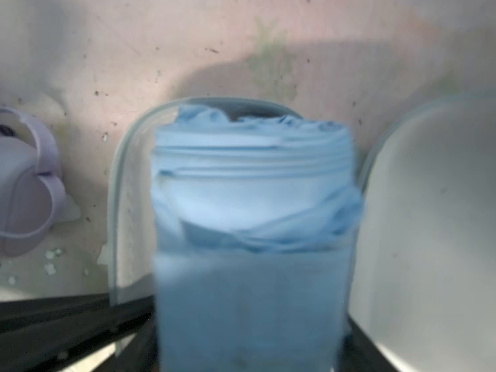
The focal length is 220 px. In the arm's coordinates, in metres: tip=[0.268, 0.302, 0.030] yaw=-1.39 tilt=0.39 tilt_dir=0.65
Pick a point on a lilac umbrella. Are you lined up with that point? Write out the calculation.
Lilac umbrella: pixel (8, 194)
Where the gripper would land: (251, 285)
Error right in the image ≈ -0.107 m
Error up in the image ≈ 0.043 m
Image right, in the arm's axes = (cos(yaw), sin(yaw)) = (cos(-1.39), sin(-1.39)) = (0.180, -0.984)
Image up, in the arm's axes = (-sin(yaw), cos(yaw)) = (0.984, 0.180)
Move = error right × image right + error up × image up = -0.107 × (0.180, -0.984) + 0.043 × (0.984, 0.180) = (0.023, 0.113) m
Target = tip + move = (0.268, 0.302) + (0.023, 0.113) = (0.291, 0.415) m
Distance to move = √(0.023² + 0.113²) = 0.115 m
Lined up (within 0.02 m)? 0.115 ≥ 0.02, so no
